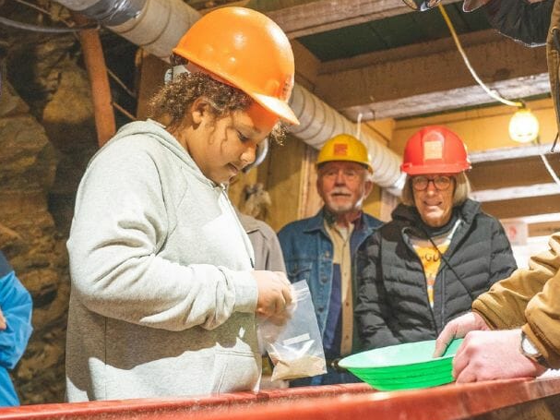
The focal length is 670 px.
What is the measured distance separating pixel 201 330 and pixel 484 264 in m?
2.40

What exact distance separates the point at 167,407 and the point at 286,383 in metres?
2.05

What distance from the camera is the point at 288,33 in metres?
5.35

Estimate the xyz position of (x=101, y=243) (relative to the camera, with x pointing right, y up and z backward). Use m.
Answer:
(-0.46, -0.09, -1.75)

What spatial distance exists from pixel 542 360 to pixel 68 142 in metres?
4.99

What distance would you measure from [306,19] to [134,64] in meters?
1.71

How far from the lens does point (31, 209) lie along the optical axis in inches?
218

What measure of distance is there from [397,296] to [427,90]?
3460mm

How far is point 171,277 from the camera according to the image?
1.79m

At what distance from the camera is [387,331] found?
12.6 feet

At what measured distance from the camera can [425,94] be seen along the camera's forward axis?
22.5ft

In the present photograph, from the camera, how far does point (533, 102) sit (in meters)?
8.81

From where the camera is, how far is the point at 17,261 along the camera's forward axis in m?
5.36

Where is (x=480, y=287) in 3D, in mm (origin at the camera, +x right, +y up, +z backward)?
(1139, -441, -3813)

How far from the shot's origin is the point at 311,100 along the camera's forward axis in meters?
6.30

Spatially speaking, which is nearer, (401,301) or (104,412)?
(104,412)

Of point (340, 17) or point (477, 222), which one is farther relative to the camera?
point (340, 17)

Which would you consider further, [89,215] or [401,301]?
[401,301]

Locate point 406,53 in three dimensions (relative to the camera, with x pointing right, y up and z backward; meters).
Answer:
(1.33, 1.65, -7.13)

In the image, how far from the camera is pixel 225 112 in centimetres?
221

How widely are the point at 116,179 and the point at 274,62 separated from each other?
786 millimetres

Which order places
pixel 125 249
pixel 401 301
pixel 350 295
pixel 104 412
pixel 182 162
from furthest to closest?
pixel 350 295 > pixel 401 301 > pixel 182 162 > pixel 125 249 > pixel 104 412

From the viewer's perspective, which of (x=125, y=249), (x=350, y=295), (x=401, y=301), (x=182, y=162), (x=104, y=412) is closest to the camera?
(x=104, y=412)
